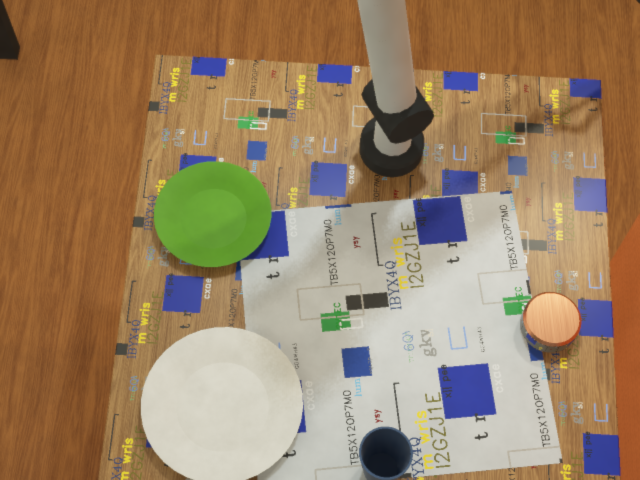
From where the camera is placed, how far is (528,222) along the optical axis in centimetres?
180.9

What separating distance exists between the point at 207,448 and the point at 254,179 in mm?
420

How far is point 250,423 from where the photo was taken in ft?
5.463

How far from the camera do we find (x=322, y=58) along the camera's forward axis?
118.27 inches

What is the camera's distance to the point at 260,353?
1.699 meters

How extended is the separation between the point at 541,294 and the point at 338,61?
4.639ft

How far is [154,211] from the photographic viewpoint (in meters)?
1.780

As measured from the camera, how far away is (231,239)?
178.3 centimetres

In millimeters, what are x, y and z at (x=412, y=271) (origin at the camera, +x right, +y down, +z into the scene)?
(139, 47, 1771)

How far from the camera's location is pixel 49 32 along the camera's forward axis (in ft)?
9.916

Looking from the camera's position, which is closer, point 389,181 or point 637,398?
point 389,181

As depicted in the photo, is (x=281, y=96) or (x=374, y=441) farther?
(x=281, y=96)

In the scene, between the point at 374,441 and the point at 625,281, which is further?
the point at 625,281

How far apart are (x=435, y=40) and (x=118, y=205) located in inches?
36.07

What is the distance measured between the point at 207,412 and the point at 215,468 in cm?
8.4

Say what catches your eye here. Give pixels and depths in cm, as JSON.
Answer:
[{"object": "plate", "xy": [221, 404], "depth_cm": 167.6}]

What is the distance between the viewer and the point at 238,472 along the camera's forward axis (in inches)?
63.93

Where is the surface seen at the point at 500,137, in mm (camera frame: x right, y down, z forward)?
(287, -163, 1870)
